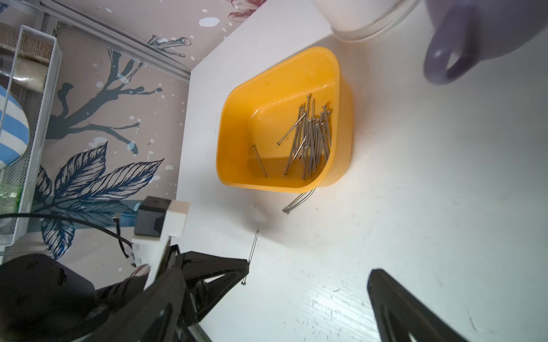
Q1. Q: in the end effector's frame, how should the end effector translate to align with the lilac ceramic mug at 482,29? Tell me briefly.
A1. You'd go 5.3 inches to the right and 4.3 inches up.

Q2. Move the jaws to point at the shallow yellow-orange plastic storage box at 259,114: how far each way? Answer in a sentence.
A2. The move is 1.3 inches to the left and 0.3 inches up.

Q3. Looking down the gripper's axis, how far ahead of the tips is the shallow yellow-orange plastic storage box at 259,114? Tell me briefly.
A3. 12.8 inches ahead.

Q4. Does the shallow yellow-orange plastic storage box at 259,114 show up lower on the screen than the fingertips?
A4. No.

